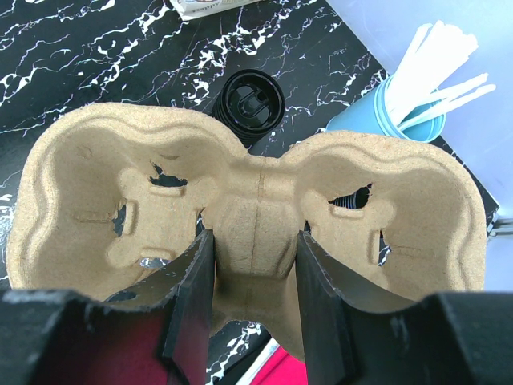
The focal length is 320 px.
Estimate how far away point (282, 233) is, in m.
0.136
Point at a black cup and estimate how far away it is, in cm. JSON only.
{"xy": [250, 103], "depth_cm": 44.0}
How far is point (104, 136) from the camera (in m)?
0.148
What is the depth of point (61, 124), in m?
0.140
